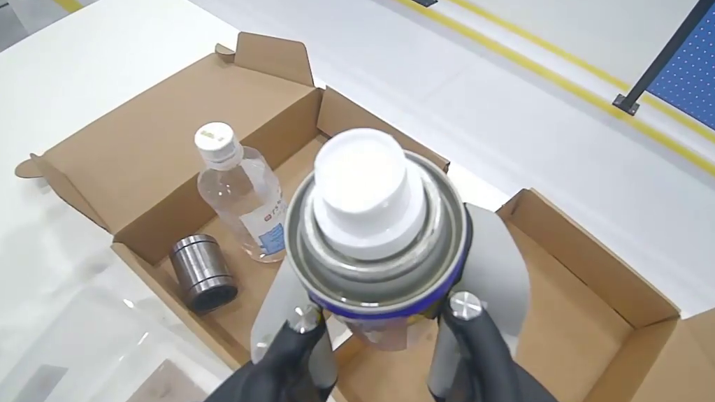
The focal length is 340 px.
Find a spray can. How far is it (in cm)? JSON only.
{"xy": [373, 223], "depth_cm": 6.5}
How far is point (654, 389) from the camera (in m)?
0.30
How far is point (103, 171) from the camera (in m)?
0.41
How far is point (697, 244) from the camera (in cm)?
141.5
